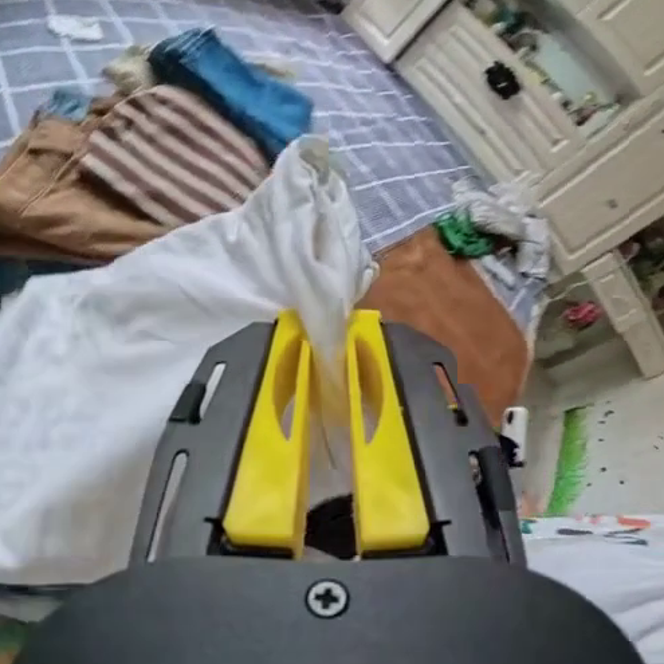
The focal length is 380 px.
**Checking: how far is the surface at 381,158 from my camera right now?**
1600 millimetres

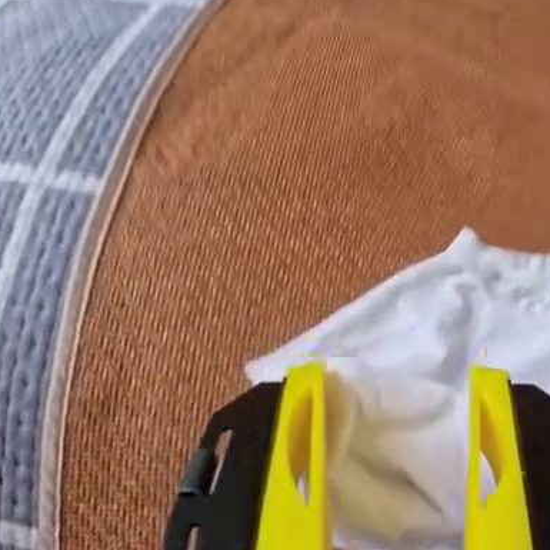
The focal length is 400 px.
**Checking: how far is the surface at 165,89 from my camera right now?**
338 millimetres

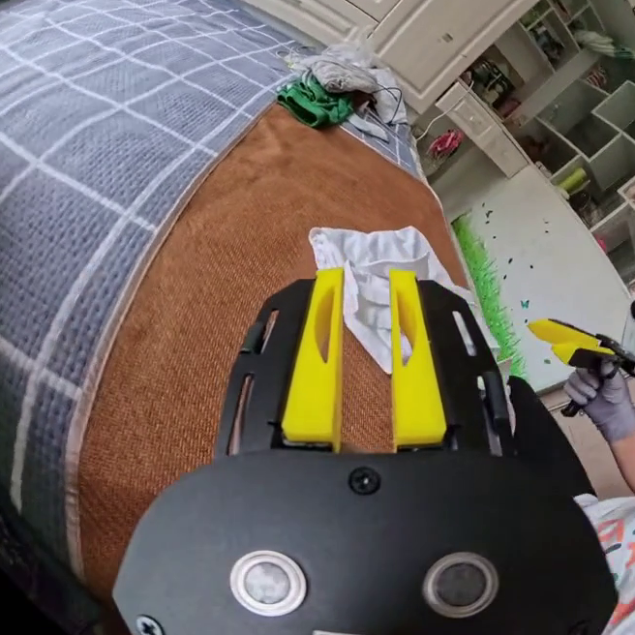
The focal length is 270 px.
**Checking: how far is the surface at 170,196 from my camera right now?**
384 millimetres

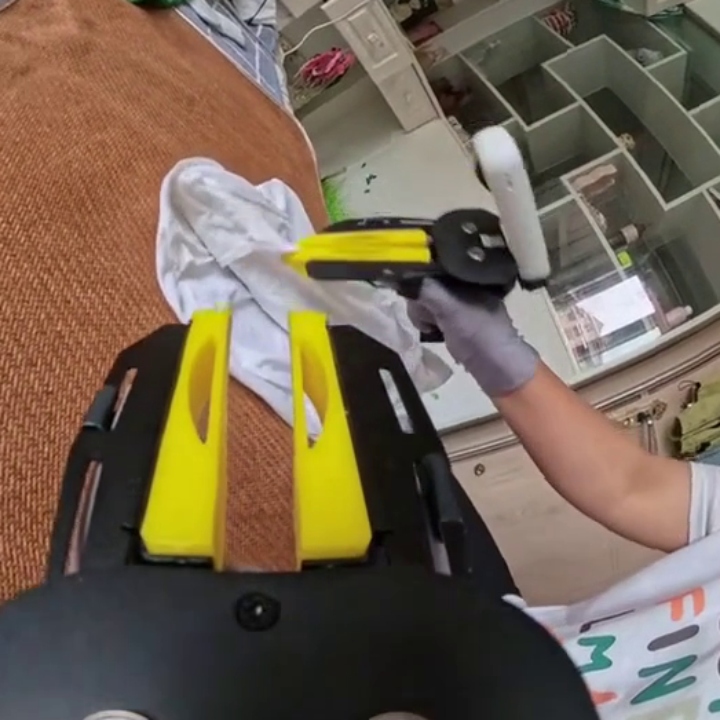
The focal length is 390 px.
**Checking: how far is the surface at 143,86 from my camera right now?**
394 millimetres

